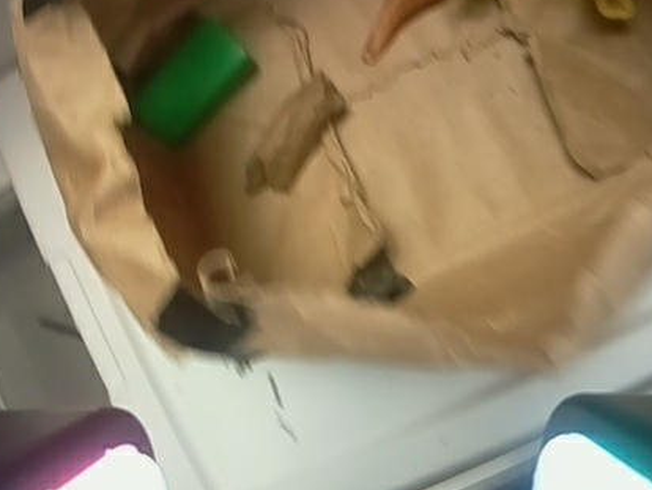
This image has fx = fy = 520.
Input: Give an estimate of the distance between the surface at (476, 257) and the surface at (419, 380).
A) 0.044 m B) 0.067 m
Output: B
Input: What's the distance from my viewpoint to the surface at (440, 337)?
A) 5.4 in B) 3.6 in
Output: A
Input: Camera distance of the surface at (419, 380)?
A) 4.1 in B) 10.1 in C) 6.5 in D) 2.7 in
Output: B
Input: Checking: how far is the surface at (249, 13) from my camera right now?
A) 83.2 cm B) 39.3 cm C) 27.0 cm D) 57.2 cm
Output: C
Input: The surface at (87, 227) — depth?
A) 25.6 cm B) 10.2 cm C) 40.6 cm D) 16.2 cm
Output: D
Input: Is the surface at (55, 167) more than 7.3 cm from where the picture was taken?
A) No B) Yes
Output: B
